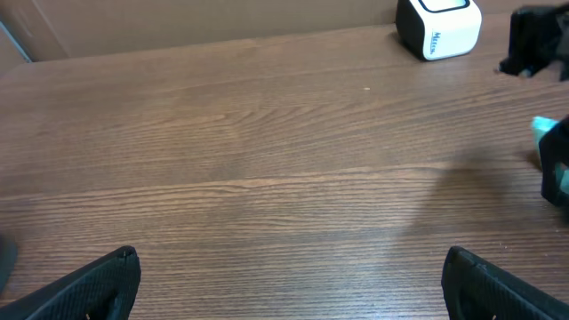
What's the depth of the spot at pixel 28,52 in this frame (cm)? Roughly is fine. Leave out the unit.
64
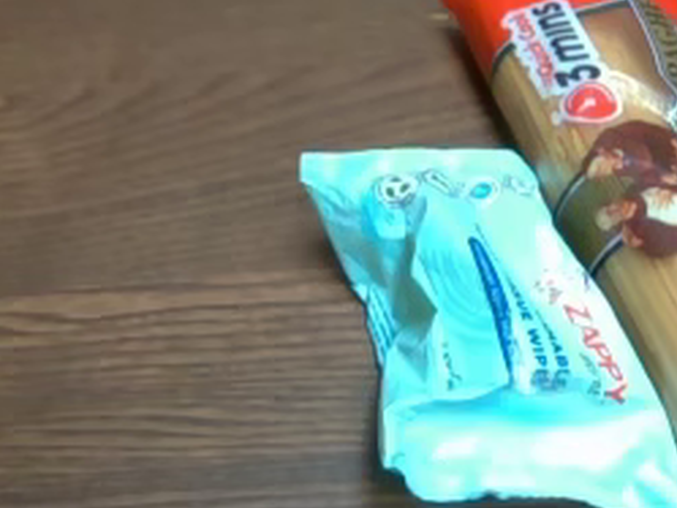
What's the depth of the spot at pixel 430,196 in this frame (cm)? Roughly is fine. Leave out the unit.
29
